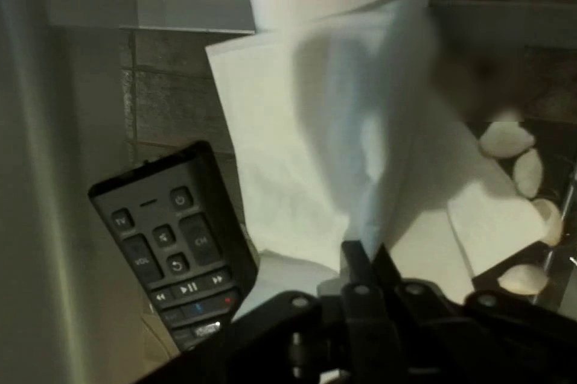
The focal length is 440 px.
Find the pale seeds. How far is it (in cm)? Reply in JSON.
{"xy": [529, 173], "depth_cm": 19.3}
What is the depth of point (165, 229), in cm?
17.3
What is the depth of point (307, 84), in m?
0.16
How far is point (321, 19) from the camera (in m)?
0.15
